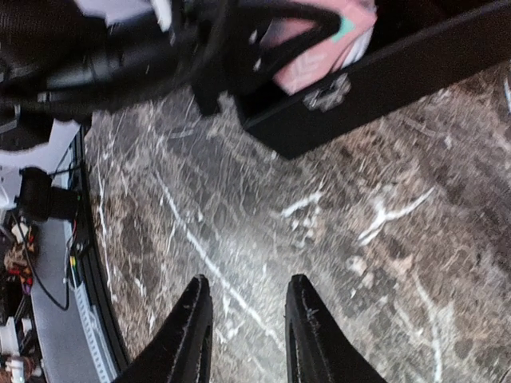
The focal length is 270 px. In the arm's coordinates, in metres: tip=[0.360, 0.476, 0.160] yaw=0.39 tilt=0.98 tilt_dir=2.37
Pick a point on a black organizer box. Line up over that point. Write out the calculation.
Black organizer box: at (429, 43)
Where the gripper would land: (345, 271)
Offset right in the image ≈ 0.089 m
Offset up in the image ≈ 0.133 m
Image right, in the arm's axes = (cos(yaw), sin(yaw)) = (cos(0.39), sin(0.39)) = (0.925, 0.380)
Image up, in the arm's axes = (-sin(yaw), cos(yaw)) = (-0.380, 0.925)
Move = offset right · image right + offset up · image up = 0.089 · (0.925, 0.380) + 0.133 · (-0.380, 0.925) = (0.032, 0.157) m
New position = tip + move = (0.360, 0.476) + (0.032, 0.157) = (0.392, 0.633) m
Length of the move = √(0.032² + 0.157²) = 0.160 m
Lined up before moving (within 0.02 m)? 0.160 ≥ 0.02, so no
